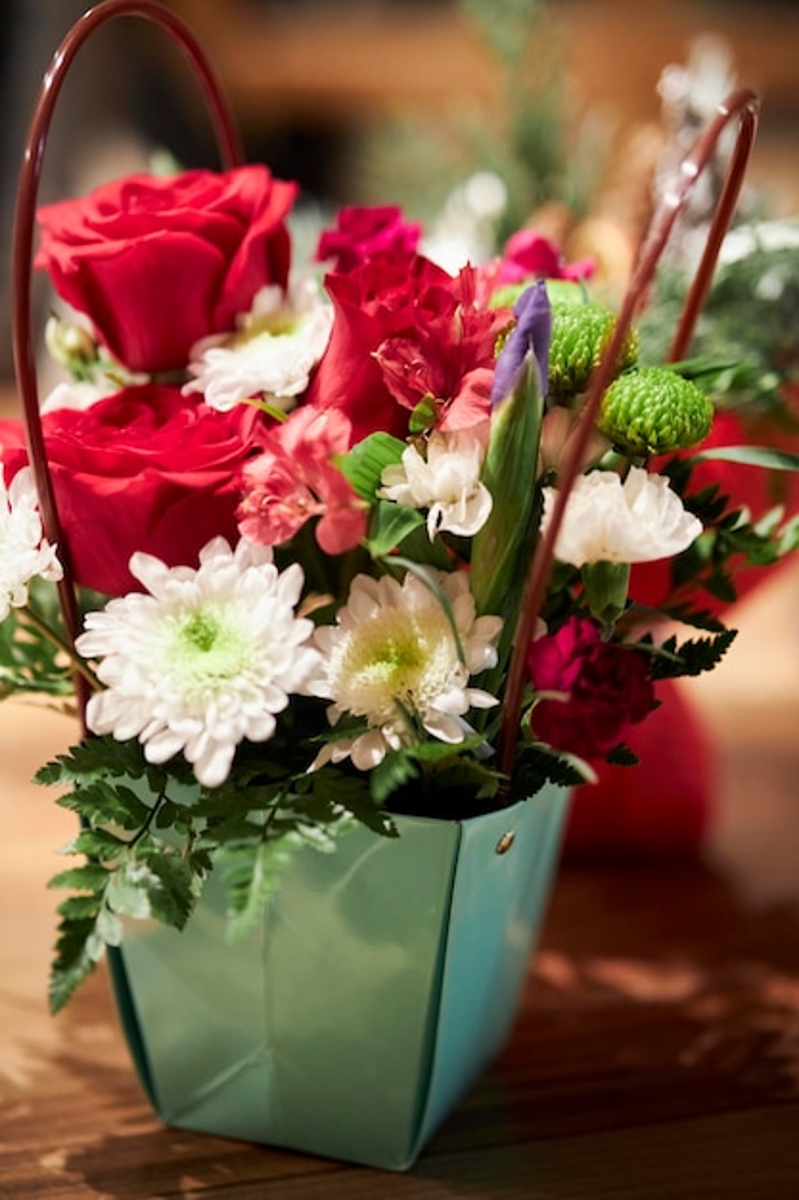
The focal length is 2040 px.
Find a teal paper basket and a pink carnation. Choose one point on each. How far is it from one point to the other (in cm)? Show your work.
Teal paper basket: pixel (345, 988), depth ~ 63.0 cm
Pink carnation: pixel (301, 484), depth ~ 57.3 cm
Difference in the image plane ~ 15.2 cm
Depth difference = 63.0 - 57.3 = 5.7 cm
Total distance = sqrt(difference in the image plane**2 + depth difference**2) = sqrt(15.2**2 + 5.7**2) = 16.2 cm
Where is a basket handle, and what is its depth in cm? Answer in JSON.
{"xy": [604, 370], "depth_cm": 54.2}
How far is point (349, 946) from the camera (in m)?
0.623
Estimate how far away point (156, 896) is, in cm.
57.0
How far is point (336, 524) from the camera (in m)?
0.569
